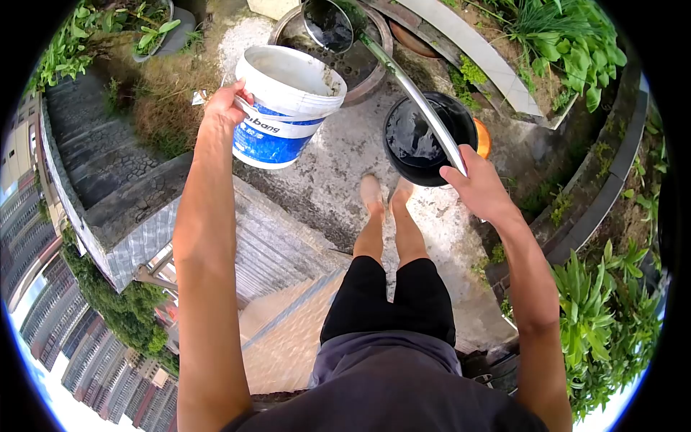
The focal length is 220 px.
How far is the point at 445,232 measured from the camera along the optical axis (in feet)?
3.63

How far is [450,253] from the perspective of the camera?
1.17 meters

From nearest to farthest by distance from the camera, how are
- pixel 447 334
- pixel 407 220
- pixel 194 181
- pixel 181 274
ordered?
pixel 181 274 < pixel 194 181 < pixel 447 334 < pixel 407 220

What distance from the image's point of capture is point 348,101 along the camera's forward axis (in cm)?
58.7

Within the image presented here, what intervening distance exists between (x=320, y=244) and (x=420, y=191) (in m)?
0.63

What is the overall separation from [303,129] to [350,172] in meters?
0.60

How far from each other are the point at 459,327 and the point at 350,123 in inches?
67.70

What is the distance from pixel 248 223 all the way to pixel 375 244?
123.2cm

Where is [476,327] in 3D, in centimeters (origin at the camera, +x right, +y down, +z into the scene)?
(117.4, 87.7, 145.7)

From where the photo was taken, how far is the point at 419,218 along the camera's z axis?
1.11m

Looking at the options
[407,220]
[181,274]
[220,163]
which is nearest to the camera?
[181,274]

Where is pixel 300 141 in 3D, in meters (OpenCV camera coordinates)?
(-0.092, -0.198, 0.513)

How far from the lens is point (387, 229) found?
1.18 m

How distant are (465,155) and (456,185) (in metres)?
0.05

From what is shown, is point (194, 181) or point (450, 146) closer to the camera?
point (194, 181)

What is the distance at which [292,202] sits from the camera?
46.35 inches

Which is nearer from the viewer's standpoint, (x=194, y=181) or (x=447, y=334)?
(x=194, y=181)

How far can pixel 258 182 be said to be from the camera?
1155 mm

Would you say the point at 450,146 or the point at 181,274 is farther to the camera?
the point at 450,146

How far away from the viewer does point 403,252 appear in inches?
30.12

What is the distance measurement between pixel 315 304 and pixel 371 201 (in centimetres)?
86.5

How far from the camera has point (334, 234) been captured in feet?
4.04

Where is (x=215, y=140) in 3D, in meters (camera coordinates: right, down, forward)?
(-0.191, -0.130, 0.293)
